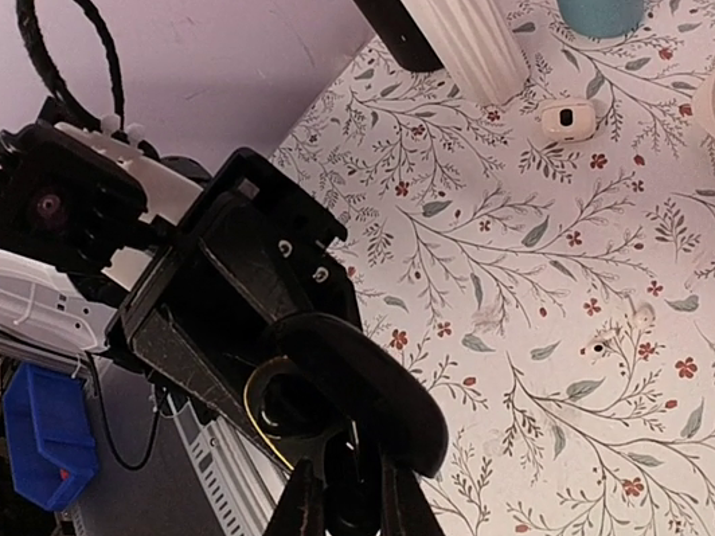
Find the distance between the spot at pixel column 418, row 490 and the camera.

Roughly 3.1 inches.

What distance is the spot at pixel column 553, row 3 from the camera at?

Roughly 17.9 inches.

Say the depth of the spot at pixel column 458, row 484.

Looks like 13.6 inches.

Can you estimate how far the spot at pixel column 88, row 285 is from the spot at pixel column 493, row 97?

Estimated: 16.2 inches.

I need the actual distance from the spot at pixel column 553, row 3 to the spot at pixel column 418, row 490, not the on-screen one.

roughly 22.3 inches

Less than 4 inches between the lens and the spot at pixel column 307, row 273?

no

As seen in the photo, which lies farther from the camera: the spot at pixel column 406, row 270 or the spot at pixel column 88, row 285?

The spot at pixel column 406, row 270.

